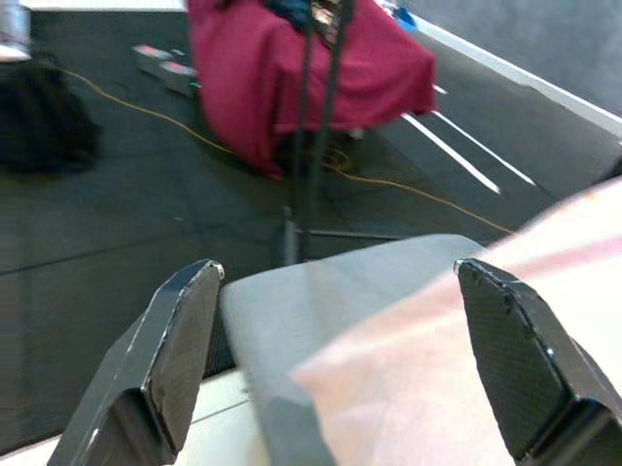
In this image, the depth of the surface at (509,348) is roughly 0.083 meters.
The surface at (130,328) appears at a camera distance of 0.078 meters.
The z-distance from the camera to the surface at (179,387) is 0.079 meters.
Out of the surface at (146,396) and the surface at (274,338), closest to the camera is the surface at (146,396).
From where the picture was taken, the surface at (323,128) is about 0.669 meters away.
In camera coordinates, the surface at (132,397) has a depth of 0.065 meters.
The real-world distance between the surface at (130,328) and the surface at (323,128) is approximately 0.625 meters.
